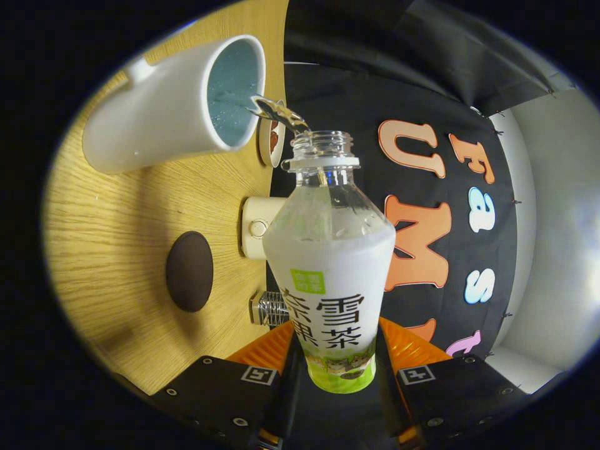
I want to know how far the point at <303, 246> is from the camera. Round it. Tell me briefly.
Depth: 7 cm.

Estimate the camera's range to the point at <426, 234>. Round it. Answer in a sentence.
I'd estimate 58 cm.

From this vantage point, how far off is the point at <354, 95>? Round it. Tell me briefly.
About 64 cm.

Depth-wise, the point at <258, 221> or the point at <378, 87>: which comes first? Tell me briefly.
Closer: the point at <258, 221>

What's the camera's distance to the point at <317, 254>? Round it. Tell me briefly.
Roughly 7 cm from the viewpoint.

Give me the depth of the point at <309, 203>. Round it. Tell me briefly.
Around 8 cm.

